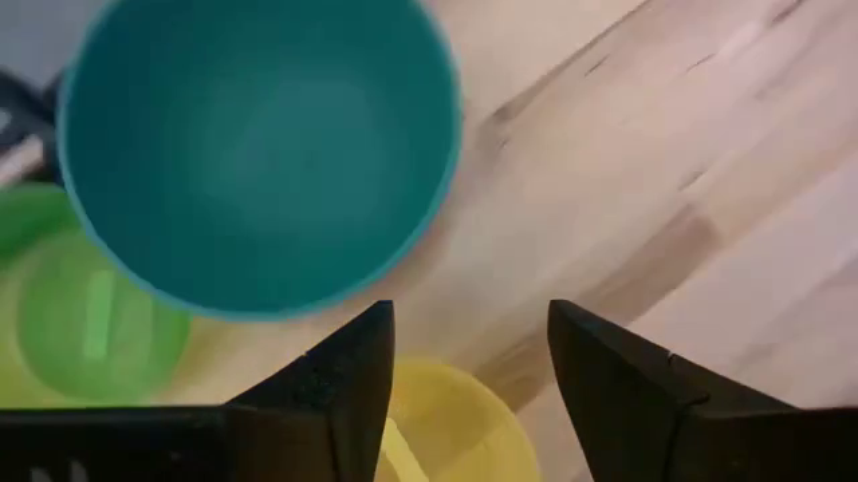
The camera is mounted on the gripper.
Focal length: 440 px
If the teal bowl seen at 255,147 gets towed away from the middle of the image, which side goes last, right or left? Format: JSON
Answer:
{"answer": "right"}
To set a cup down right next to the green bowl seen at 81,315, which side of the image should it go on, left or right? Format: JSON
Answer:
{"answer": "left"}
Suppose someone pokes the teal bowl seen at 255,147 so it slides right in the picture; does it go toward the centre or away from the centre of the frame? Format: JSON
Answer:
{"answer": "toward the centre"}
